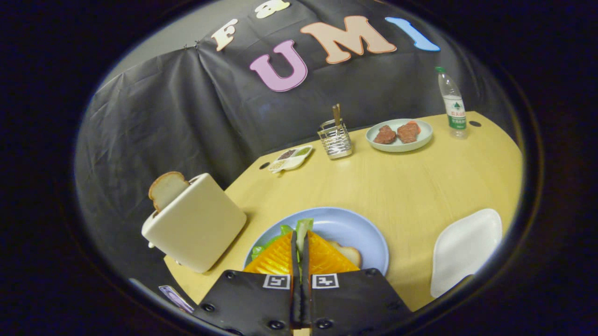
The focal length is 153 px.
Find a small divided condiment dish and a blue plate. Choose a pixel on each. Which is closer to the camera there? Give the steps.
Small divided condiment dish: pixel (290, 159), depth ≈ 54.9 cm
Blue plate: pixel (360, 229), depth ≈ 18.6 cm
Depths: 18.6 < 54.9
Closer to the camera: blue plate
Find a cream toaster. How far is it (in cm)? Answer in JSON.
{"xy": [198, 225], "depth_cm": 23.0}
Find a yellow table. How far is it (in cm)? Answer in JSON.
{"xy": [411, 182], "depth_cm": 23.0}
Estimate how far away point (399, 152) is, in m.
0.321
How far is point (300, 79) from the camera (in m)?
0.614
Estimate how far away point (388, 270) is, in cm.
12.4
